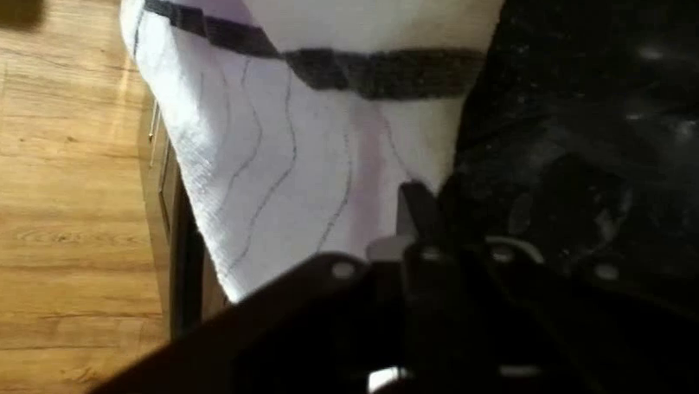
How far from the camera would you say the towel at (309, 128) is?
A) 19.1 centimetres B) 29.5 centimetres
A
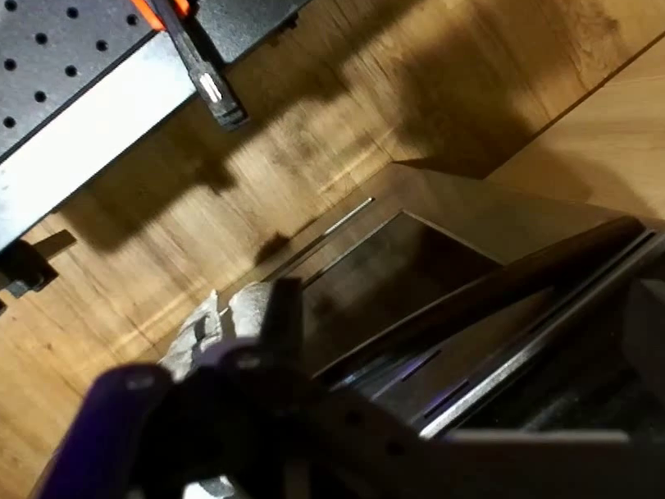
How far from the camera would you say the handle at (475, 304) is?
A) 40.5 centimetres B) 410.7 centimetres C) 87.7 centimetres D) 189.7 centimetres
A
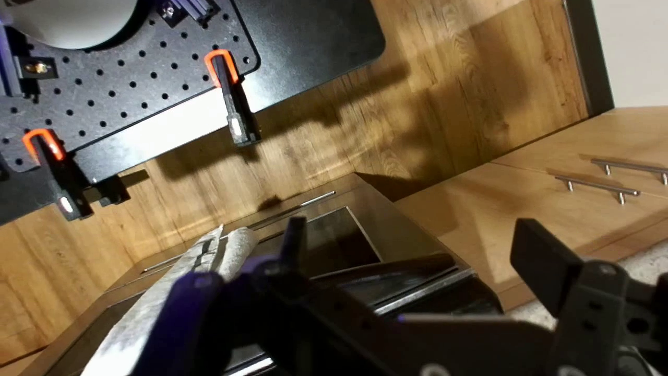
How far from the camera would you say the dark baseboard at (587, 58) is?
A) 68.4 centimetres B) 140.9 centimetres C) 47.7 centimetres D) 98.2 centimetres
B
